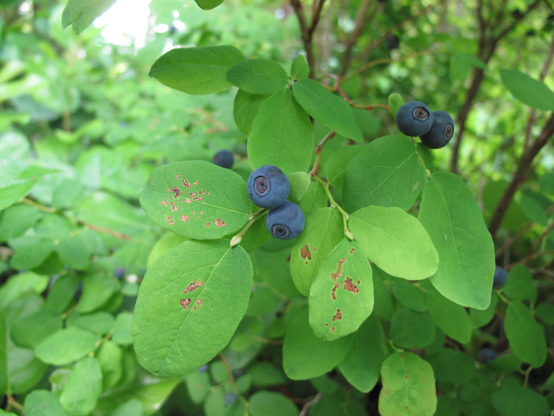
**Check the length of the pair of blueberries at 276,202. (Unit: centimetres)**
1.9 centimeters.

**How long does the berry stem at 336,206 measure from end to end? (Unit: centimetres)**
1.9 centimeters.

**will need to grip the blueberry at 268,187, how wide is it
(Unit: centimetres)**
1.0 centimeters.

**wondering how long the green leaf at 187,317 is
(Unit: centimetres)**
3.5 centimeters.

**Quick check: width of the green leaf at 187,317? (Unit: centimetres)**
2.4 centimeters.

